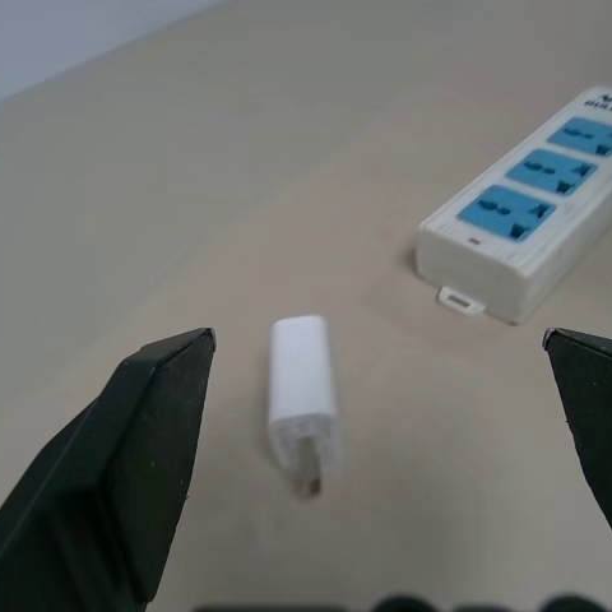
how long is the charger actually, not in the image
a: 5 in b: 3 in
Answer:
b
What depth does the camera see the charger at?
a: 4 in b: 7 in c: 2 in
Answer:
b
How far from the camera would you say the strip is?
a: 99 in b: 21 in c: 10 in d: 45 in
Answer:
c
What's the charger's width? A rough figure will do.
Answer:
1 in
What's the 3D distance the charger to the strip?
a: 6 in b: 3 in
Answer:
a
